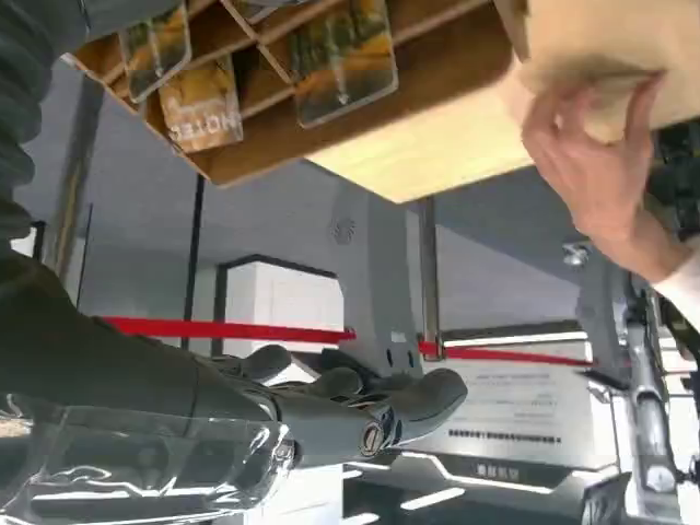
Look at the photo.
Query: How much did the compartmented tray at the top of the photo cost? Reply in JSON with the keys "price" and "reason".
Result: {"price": null, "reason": "The photo doesn't show what the tray cost."}
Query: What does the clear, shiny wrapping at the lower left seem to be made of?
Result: Transparent plastic
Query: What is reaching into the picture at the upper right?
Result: It is a person's hand.
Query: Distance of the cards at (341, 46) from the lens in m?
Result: approximately 0.197 metres
